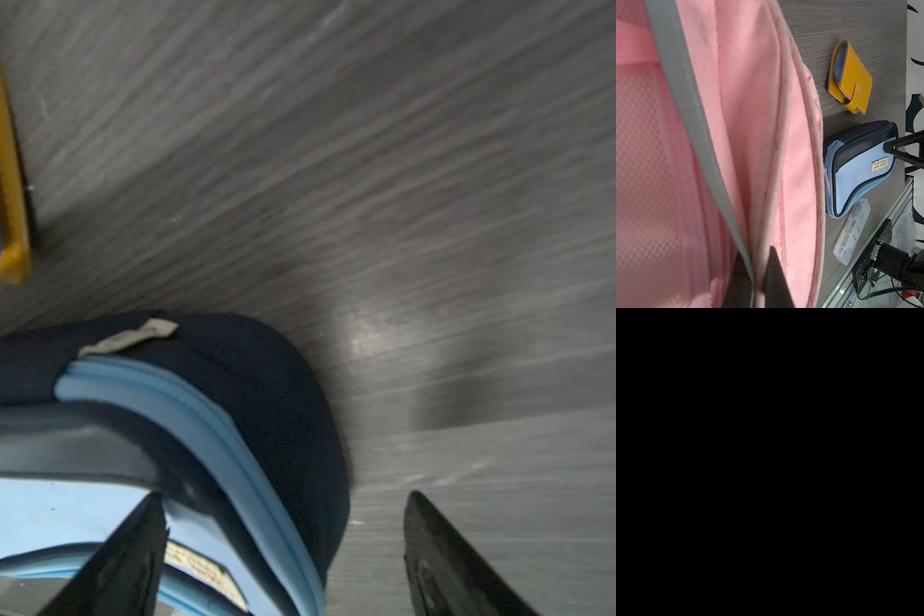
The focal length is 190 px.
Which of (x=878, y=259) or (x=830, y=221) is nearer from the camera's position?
(x=830, y=221)

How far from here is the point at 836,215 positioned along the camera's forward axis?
1.003 feet

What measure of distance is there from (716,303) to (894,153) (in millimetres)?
357

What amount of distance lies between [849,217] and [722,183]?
15.49 inches

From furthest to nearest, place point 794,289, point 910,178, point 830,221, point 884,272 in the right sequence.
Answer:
point 910,178
point 884,272
point 830,221
point 794,289

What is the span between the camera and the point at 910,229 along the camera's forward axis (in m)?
0.69

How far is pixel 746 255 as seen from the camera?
74mm

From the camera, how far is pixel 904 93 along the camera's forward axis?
54.7 cm

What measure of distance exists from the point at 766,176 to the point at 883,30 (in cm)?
48.2

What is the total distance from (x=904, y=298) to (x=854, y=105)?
0.74 metres

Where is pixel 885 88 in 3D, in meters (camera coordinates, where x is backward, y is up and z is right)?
(-0.457, 0.140, 0.259)

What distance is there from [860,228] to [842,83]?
27.5 cm

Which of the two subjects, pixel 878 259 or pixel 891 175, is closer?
pixel 878 259

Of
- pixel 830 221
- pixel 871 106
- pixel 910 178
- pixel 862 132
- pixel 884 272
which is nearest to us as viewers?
pixel 862 132

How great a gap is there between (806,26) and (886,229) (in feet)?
1.69

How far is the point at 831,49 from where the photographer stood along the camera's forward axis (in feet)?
1.00

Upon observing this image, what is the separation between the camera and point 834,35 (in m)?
0.30

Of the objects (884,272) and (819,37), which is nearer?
(819,37)

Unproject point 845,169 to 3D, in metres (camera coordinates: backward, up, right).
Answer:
(-0.297, -0.020, 0.111)

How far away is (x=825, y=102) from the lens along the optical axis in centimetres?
30.9

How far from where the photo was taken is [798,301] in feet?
0.41

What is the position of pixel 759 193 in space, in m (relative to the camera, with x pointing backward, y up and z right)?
(-0.083, -0.016, -0.005)

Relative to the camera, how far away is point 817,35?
0.903 feet
